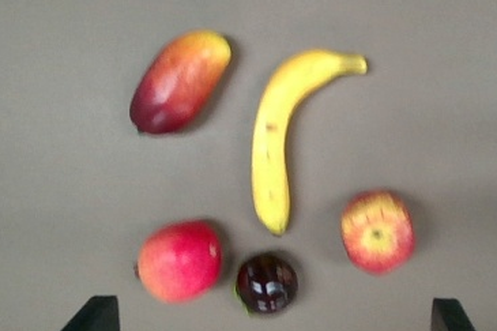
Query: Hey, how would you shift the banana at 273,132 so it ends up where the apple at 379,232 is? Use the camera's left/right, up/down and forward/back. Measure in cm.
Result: 9.6 cm right; 8.7 cm down; 3.3 cm back
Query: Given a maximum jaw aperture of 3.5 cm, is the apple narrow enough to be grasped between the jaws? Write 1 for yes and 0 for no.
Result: 0
